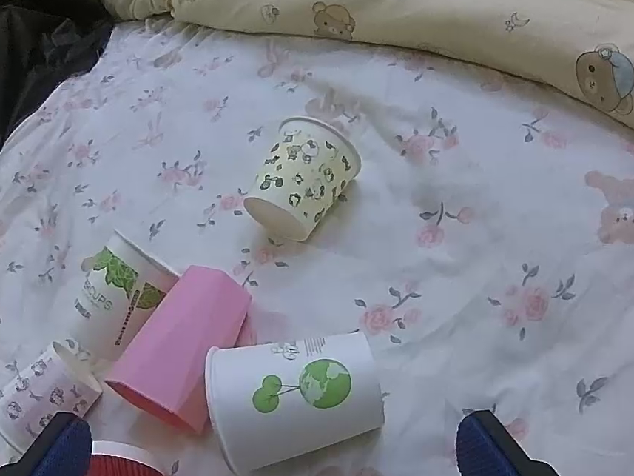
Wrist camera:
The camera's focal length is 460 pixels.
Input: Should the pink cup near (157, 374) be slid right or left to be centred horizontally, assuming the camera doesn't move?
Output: right
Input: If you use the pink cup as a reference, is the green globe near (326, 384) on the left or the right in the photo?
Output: right
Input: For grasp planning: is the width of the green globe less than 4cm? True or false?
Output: true
